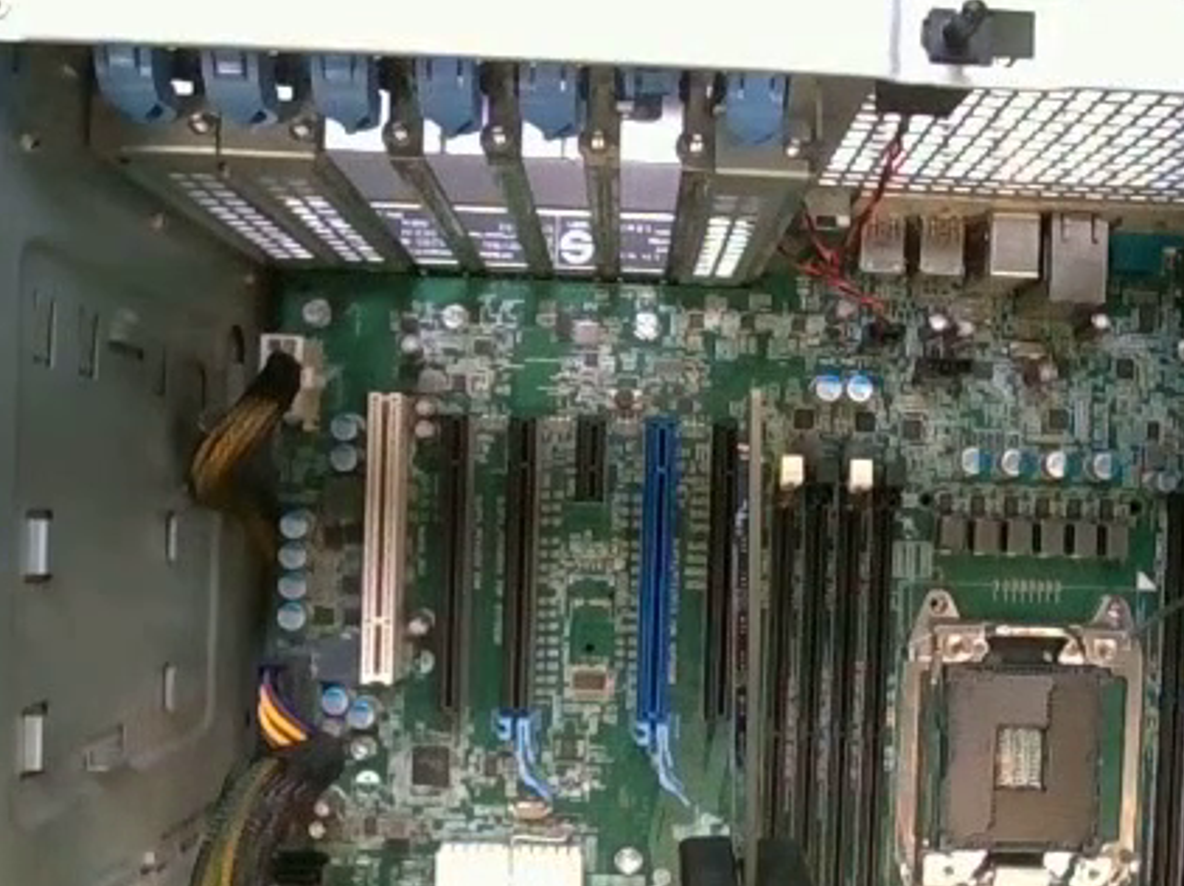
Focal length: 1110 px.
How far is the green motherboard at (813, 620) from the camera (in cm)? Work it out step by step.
Physical size: about 27.6 cm
Endpoints: (275, 604), (1169, 631)
Apparent size = sqrt((1169 - 275)^2 + (631 - 604)^2) = 894 px
Depth = focal length * physical size / apparent size = 1110 * 27.6 / 894 = 34.3 cm
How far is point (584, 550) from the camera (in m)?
0.340
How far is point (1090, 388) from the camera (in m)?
0.344
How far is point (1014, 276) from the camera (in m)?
0.315
